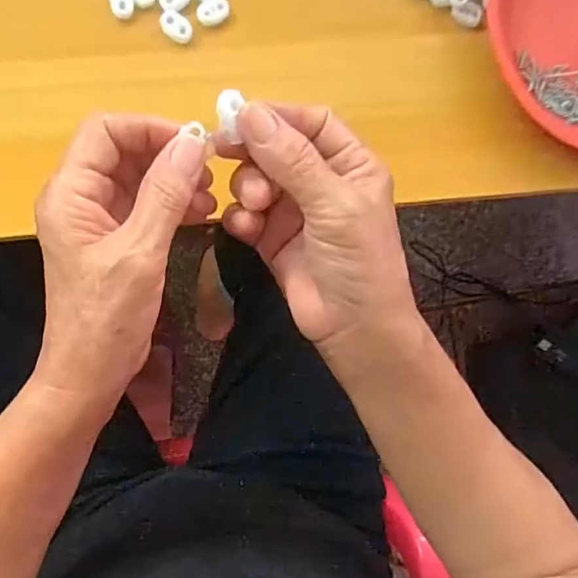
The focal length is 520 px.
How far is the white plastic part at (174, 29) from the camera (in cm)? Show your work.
Edge pixels: (160, 27), (192, 27)
True span ≈ 2.2 cm
Span in the image = 192 - 160 = 32 px
Depth = focal length · true span / span in the image = 520 · 2.2 / 32 = 35.8 cm
